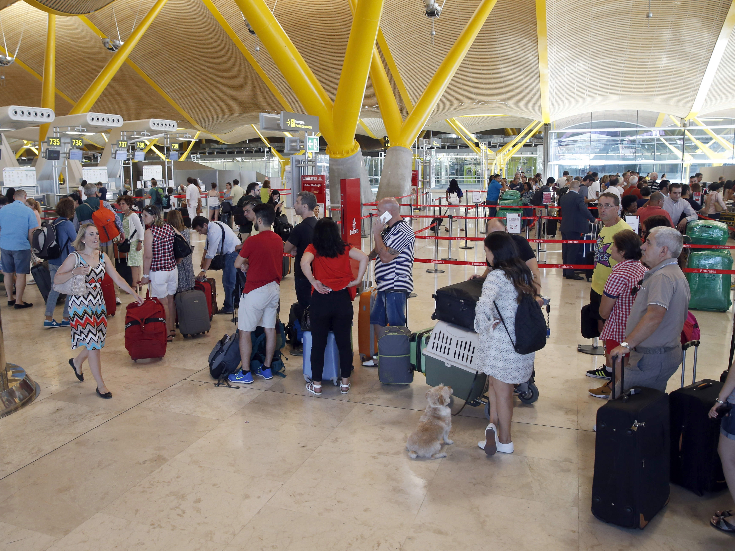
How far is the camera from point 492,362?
3.92 metres

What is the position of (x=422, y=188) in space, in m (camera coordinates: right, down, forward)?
(2.76, -4.40, 28.91)

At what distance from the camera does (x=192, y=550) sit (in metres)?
3.14

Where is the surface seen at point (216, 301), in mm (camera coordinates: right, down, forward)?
(-2388, 419, 9131)

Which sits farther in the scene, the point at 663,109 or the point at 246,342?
the point at 663,109

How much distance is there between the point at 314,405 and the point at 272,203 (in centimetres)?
795

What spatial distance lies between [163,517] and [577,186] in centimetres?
1183

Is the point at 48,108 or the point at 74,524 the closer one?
the point at 74,524

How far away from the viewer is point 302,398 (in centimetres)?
526

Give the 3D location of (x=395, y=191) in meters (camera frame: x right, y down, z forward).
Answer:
(1.07, -3.15, 21.66)

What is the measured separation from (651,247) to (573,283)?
700 centimetres

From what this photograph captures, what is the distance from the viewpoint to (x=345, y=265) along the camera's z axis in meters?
5.06

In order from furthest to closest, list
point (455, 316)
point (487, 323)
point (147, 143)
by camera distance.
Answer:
point (147, 143) → point (455, 316) → point (487, 323)

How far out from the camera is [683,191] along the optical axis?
42.9 ft

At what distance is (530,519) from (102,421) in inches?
138

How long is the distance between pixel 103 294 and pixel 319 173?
9.42m

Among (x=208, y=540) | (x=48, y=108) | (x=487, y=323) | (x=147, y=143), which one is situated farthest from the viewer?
(x=147, y=143)

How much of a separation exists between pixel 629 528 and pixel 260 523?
2119 millimetres

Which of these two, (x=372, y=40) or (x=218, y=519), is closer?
(x=218, y=519)

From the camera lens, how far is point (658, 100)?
30.3 meters

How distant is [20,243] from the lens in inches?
336

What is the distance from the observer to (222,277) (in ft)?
31.1

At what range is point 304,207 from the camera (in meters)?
5.85
